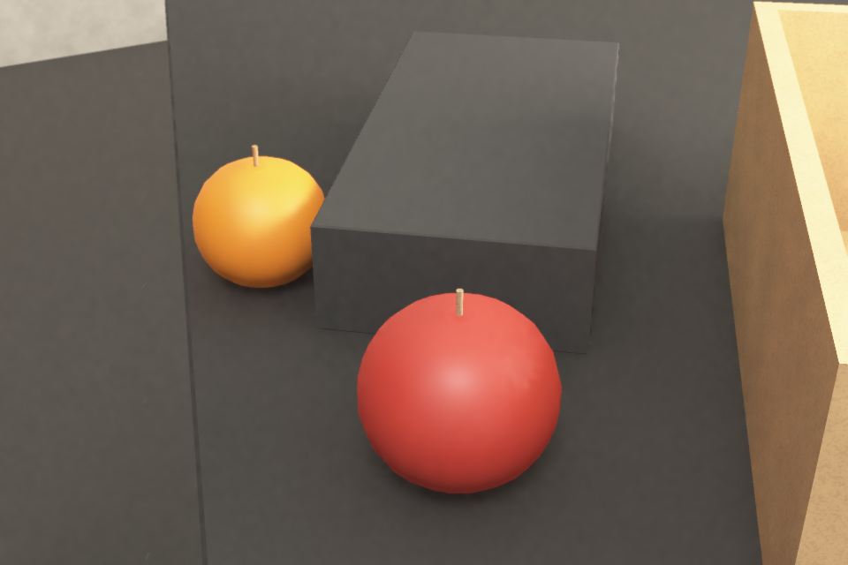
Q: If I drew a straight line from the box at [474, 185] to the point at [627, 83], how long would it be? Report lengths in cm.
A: 28.3 centimetres.
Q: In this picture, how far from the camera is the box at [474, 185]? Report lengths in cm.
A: 55.4 centimetres.
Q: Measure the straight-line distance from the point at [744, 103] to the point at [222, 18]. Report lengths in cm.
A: 46.6 centimetres.
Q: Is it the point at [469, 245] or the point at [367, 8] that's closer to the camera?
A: The point at [469, 245].
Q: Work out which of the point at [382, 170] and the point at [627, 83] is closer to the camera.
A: The point at [382, 170].
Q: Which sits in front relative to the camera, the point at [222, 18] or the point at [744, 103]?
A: The point at [744, 103].
